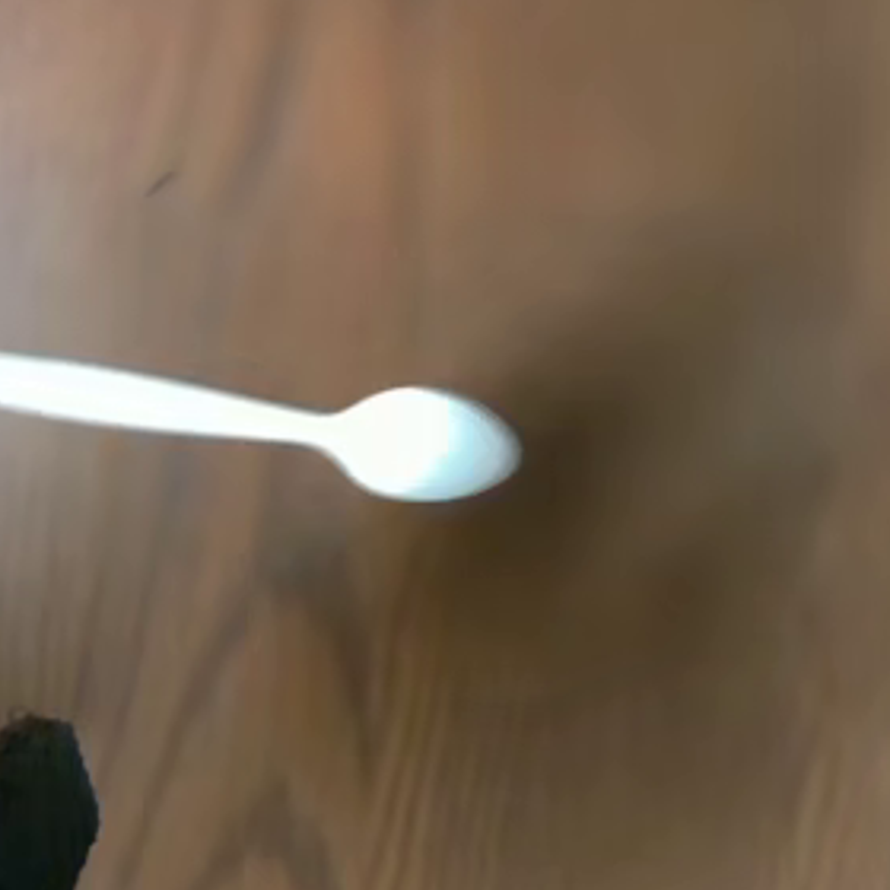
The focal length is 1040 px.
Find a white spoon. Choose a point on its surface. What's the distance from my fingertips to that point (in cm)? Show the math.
Where the fingertips would meet: pixel (548, 780), depth ≈ 9.5 cm
White spoon: pixel (417, 443), depth ≈ 34.8 cm
Ahead = object depth − fingertip depth = 34.8 − 9.5 = 25.3 cm
Right of the fingertips ≈ -4.6 cm
Down from the fingertips ≈ -2.4 cm
Distance = √(ahead² + right² + down²) = √(25.3² + (-4.6)² + (-2.4)²) = 25.8 cm
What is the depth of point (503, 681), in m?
0.368
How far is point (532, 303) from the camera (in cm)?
36.4
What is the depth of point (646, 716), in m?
0.396
